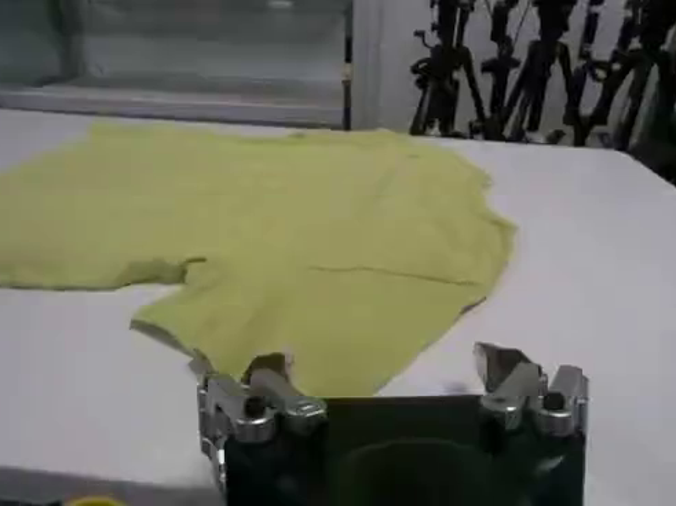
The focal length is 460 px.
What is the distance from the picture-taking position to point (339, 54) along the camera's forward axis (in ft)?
4.695

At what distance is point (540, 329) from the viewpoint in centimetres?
27.0

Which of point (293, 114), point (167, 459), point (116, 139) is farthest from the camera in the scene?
point (293, 114)

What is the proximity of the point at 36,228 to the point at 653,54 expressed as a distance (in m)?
1.385

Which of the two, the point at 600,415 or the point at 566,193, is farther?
the point at 566,193

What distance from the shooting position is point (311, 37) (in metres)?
1.428

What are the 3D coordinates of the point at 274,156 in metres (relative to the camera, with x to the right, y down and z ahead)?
(-0.077, -0.120, 0.578)

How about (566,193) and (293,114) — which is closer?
(566,193)

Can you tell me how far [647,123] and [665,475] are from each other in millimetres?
1320

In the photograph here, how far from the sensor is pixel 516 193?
481 millimetres

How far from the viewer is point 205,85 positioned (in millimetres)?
1397

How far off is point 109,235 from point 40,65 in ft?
4.518

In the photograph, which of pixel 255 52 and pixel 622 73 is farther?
pixel 255 52

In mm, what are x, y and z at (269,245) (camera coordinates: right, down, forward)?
(-54, -6, 369)

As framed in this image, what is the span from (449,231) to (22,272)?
1.050ft

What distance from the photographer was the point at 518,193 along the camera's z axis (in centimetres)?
48.1

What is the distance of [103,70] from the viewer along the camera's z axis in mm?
1567

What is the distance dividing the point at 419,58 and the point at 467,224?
4.213ft

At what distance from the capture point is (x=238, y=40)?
146.6 cm

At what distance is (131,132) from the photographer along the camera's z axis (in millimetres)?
668

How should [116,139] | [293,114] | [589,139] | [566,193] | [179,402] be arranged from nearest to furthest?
[179,402]
[566,193]
[116,139]
[293,114]
[589,139]

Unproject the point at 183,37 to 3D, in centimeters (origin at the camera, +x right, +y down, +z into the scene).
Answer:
(-48.1, -67.7, 148.8)

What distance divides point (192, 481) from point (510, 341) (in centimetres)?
18.2
